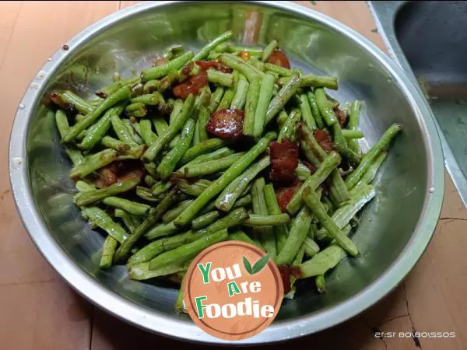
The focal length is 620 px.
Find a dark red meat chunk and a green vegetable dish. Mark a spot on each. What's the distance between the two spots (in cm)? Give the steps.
Dark red meat chunk: at (120, 173), depth ≈ 36.5 cm
Green vegetable dish: at (219, 162), depth ≈ 35.4 cm
Offset in the image plane ≈ 5.9 cm
Depth offset = 36.5 - 35.4 = 1.1 cm
Total distance = sqrt(offset in the image plane^2 + depth offset^2) = sqrt(5.9^2 + 1.1^2) = 6.0 cm
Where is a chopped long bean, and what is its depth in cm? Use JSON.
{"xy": [224, 180], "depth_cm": 34.4}
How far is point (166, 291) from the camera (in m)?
0.338
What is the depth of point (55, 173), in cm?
37.3
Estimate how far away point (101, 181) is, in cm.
36.6
